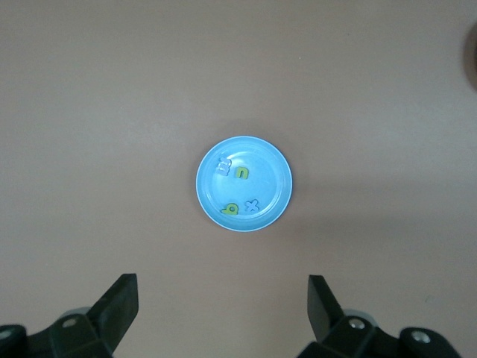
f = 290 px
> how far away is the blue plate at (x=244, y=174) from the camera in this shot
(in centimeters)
61.8 cm, roughly.
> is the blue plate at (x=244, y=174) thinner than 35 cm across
Yes.
